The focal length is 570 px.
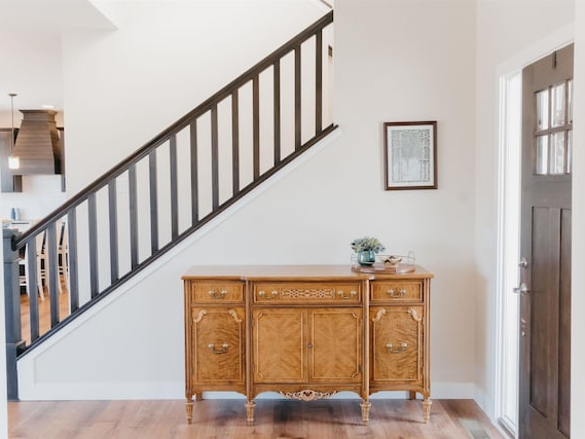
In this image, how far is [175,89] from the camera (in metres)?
4.89

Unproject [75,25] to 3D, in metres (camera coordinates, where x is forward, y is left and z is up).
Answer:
(4.58, 1.76, 1.58)

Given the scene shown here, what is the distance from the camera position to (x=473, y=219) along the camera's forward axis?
3969mm

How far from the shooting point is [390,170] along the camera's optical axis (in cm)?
394

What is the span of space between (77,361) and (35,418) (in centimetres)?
46

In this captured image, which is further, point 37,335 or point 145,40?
point 145,40

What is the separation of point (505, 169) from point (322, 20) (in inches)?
62.4

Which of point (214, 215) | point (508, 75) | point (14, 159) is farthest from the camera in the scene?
point (14, 159)

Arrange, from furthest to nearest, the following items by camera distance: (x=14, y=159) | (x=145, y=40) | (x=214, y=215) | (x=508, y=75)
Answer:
(x=14, y=159) → (x=145, y=40) → (x=214, y=215) → (x=508, y=75)

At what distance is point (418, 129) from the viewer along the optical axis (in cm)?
393

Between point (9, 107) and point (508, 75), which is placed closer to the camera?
point (508, 75)

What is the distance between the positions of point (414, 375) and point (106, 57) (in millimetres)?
3565

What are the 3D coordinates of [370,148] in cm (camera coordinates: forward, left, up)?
(396, -54, 49)

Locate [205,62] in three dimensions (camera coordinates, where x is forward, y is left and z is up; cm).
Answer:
(489, 75, 136)

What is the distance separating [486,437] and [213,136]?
2.55 meters

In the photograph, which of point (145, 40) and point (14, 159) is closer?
point (145, 40)

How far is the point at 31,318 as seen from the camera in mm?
3925

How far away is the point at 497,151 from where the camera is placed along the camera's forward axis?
354 cm

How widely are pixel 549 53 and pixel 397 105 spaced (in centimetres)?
127

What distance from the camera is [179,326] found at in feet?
13.1

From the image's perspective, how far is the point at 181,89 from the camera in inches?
193

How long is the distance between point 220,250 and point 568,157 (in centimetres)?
227

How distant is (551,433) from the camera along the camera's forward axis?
2.76 meters
